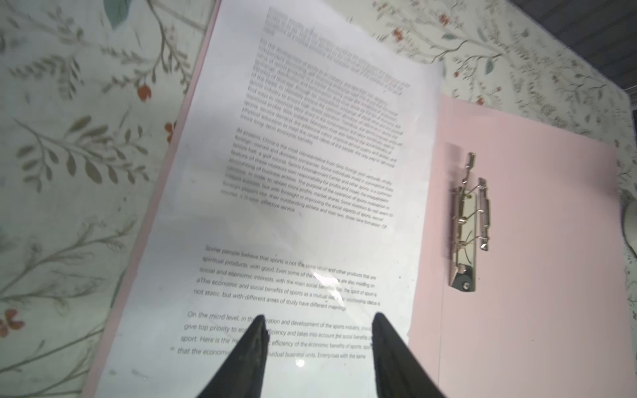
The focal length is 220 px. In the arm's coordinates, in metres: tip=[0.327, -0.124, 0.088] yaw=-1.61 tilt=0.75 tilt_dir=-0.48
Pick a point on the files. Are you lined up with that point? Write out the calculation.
Files: pixel (310, 172)
Spot straight below the gripper: (279, 294)
Gap right in the picture ~ 0.023 m
Gap up in the picture ~ 0.087 m
Picture right, in the arm's axes = (cos(yaw), sin(yaw)) = (cos(-1.61), sin(-1.61)) = (-0.039, -0.999)
Picture up, in the arm's axes = (-sin(yaw), cos(yaw)) = (0.999, -0.039)
Move = gap right * picture right + gap up * picture up = 0.023 * (-0.039, -0.999) + 0.087 * (0.999, -0.039) = (0.086, -0.026) m
Goal = tip + move = (0.327, -0.124) + (0.086, -0.026) = (0.413, -0.150) m
Distance to move = sqrt(0.086**2 + (-0.026)**2) = 0.090 m
Lined up (within 0.02 m)? 0.090 >= 0.02, so no
